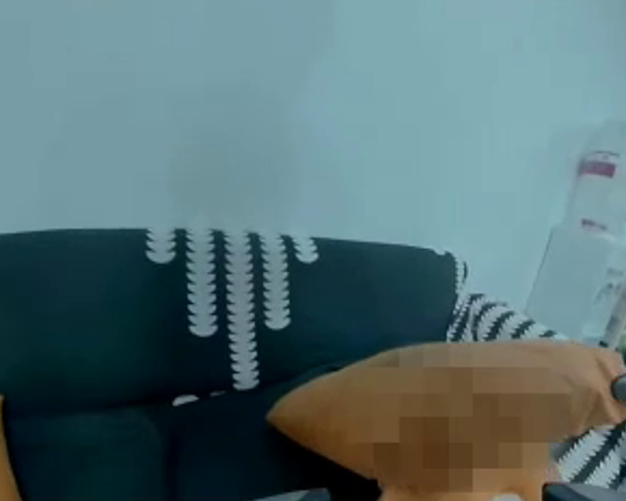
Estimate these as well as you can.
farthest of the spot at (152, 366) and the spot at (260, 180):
spot at (260, 180)
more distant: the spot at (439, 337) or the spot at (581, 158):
spot at (581, 158)
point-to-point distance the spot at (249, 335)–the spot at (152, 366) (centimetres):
17.4
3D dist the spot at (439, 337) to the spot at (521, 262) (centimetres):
55.6
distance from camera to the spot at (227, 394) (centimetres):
59.2
